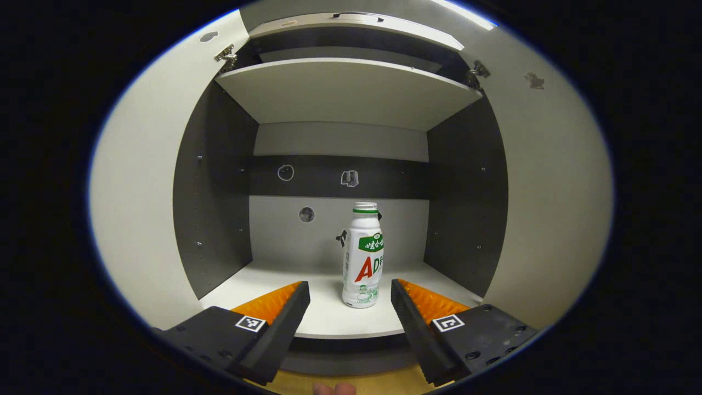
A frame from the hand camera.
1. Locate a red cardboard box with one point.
I can't answer that: there isn't a red cardboard box in the photo.
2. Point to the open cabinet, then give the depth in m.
(x=219, y=181), 0.270 m
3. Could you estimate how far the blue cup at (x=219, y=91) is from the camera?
I can't tell, because I don't see any blue cup.
